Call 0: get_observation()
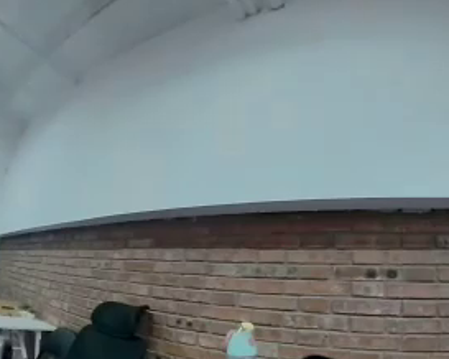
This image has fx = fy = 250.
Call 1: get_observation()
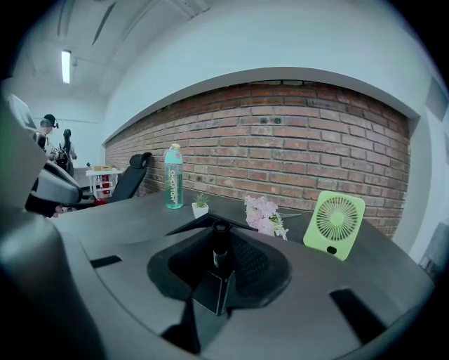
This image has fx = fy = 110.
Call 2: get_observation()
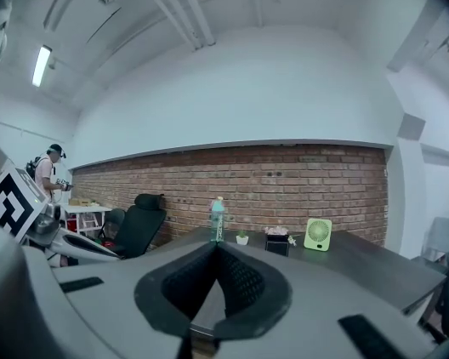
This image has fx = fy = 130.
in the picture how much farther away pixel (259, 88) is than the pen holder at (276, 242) About 483 millimeters
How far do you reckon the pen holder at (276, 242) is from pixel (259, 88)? About 1115 millimeters
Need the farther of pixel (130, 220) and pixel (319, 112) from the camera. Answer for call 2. Pixel (130, 220)
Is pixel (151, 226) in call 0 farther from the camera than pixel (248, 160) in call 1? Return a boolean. True
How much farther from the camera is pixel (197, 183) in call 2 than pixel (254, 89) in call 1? 626 millimeters
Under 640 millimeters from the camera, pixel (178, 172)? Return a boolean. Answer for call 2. False
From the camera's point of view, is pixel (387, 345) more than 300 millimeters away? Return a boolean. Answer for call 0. True
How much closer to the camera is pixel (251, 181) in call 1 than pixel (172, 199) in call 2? 609 millimeters
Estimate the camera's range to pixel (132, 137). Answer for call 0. About 1584 millimeters
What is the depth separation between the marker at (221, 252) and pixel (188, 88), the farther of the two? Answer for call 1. About 447 millimeters
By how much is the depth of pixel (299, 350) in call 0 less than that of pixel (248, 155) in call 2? 344 millimeters
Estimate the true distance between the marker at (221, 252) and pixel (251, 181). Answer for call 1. About 493 millimeters
